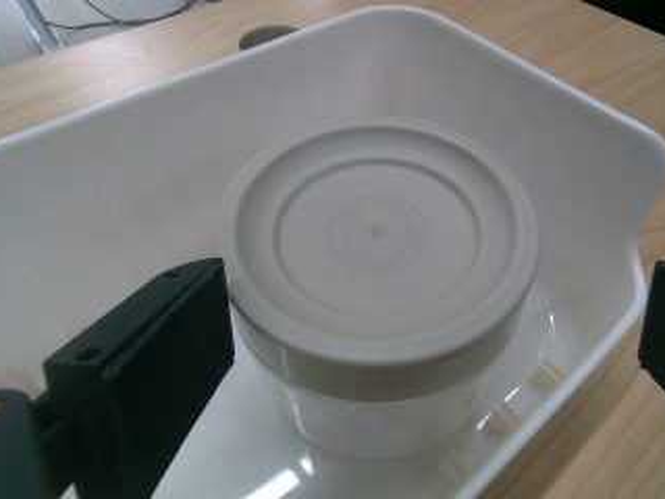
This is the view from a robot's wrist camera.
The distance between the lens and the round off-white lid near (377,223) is 11.5 cm.
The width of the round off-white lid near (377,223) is 7.3 cm.
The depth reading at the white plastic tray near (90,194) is 14.2 cm.
